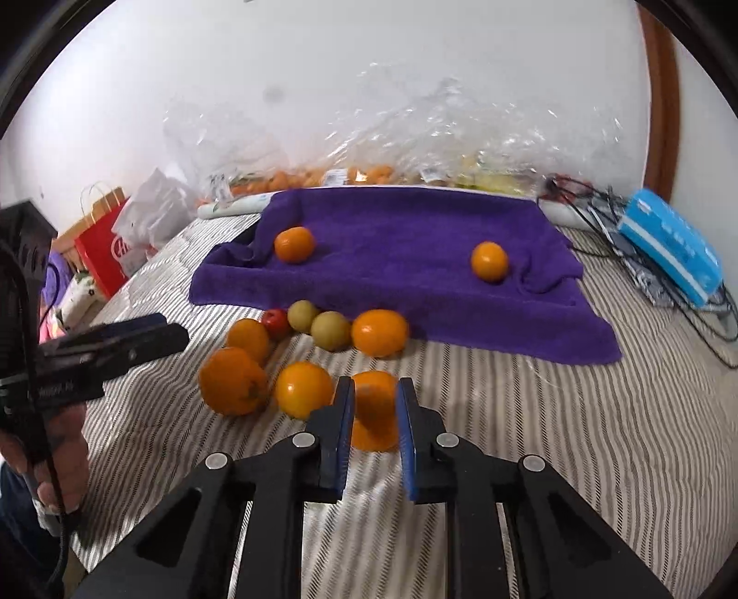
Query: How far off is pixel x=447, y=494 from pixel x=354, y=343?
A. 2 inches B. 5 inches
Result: B
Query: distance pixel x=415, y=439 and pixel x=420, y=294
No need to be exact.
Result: 4 inches
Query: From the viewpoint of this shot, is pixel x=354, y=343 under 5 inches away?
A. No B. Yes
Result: A
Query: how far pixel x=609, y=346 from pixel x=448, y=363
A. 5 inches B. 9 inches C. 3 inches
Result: A
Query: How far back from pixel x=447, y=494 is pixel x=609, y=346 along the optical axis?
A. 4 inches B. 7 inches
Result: A
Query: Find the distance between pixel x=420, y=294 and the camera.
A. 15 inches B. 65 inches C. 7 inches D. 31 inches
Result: C
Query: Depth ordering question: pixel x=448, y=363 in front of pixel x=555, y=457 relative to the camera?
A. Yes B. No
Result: B
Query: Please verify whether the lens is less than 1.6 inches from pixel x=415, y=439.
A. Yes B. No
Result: B
